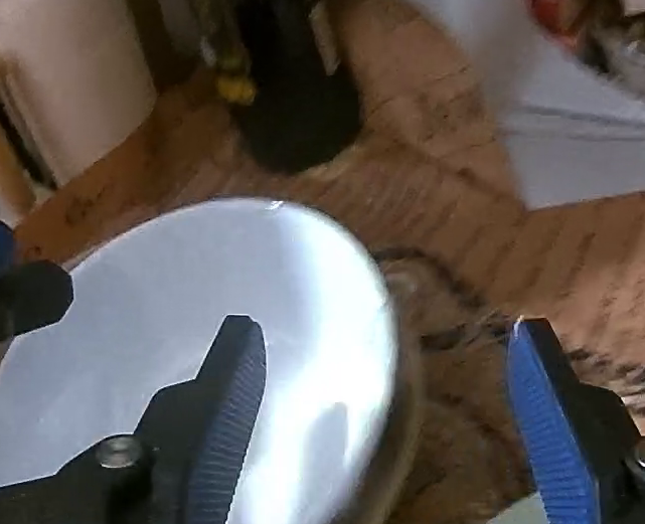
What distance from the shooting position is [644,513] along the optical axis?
66 millimetres

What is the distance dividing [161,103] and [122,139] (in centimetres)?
3.9

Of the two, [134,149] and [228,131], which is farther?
[228,131]

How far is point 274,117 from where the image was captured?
33.1 cm

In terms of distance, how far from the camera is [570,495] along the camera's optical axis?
3.11 inches

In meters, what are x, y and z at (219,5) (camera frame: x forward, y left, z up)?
(0.287, 0.053, 0.125)

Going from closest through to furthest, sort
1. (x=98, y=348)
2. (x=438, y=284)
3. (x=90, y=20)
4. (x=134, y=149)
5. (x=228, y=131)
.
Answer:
(x=98, y=348), (x=438, y=284), (x=90, y=20), (x=134, y=149), (x=228, y=131)

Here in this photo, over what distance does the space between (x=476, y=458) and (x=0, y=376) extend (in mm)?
168

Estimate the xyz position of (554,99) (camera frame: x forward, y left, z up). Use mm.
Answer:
(313, -126, 87)

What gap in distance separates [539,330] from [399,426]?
5.5cm

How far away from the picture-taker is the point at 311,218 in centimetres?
19.8

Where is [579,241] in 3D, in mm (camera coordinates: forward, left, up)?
(262, -115, 7)

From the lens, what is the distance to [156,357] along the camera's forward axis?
0.733 ft

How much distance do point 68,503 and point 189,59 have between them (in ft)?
1.246

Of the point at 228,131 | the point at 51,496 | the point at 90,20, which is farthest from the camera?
the point at 228,131

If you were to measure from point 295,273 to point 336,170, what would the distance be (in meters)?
0.139

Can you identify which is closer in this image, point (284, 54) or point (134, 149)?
point (284, 54)

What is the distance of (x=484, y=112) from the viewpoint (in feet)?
0.976

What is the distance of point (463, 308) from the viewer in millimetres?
250

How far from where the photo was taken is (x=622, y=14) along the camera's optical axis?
30.5 cm

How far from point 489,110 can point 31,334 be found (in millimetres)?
236

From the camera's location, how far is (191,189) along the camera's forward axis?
1.225 feet

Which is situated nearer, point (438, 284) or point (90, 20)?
point (438, 284)
